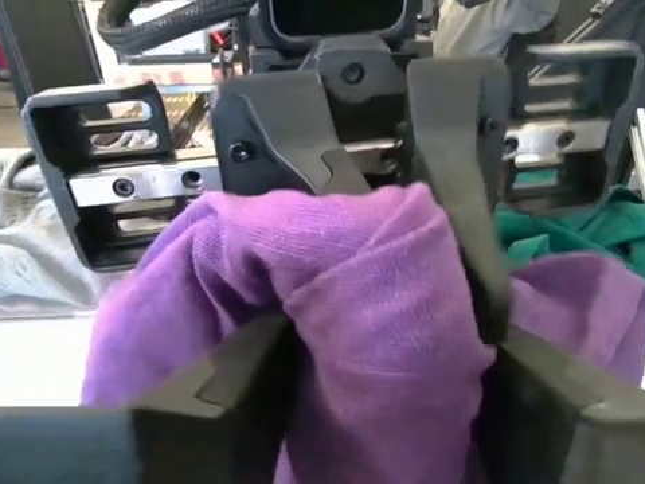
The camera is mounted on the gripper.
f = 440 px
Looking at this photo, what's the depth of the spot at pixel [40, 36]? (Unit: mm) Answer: Depth: 2815 millimeters.
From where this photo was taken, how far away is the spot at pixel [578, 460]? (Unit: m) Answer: Around 0.058 meters.
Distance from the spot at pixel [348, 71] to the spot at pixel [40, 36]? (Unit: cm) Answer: ~345.9 centimeters
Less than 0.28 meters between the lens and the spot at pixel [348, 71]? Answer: yes
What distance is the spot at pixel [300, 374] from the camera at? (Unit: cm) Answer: Depth: 8.8 centimeters.
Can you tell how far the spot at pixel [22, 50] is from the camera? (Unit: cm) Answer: It's about 280.4 centimeters away.
